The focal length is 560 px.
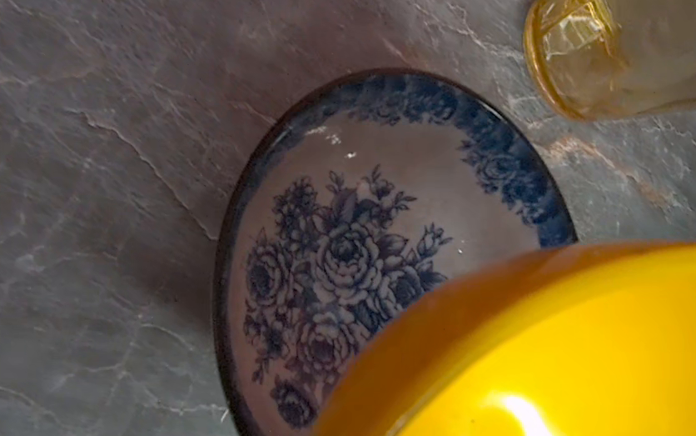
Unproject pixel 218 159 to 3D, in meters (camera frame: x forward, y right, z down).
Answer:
(0.185, -0.045, -0.018)

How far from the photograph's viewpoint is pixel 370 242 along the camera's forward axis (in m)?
0.200

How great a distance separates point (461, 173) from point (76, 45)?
12.8 centimetres

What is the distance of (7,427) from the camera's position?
0.144 meters

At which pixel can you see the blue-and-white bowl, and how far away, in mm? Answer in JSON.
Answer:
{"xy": [341, 249], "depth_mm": 194}

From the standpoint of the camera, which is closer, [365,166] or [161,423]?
[161,423]

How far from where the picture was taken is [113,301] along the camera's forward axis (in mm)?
162

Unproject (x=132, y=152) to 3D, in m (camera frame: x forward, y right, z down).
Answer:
(0.170, -0.068, -0.019)

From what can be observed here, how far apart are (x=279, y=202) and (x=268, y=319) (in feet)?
0.111

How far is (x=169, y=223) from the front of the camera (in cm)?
17.4

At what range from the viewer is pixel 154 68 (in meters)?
0.177

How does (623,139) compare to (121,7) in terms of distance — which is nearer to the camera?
(121,7)

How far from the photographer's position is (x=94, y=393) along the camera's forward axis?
15.7 centimetres

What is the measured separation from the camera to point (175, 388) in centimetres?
16.9

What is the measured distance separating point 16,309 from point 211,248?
59 mm

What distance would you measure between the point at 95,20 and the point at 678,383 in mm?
174

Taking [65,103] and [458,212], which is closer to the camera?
[65,103]

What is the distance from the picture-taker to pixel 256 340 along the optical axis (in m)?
0.166
